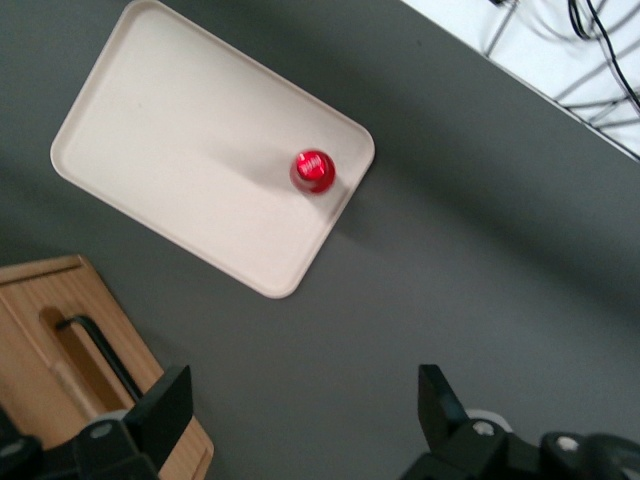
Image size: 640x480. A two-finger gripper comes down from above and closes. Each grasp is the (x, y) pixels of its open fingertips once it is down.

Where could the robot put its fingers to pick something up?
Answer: [[311, 194], [318, 143]]

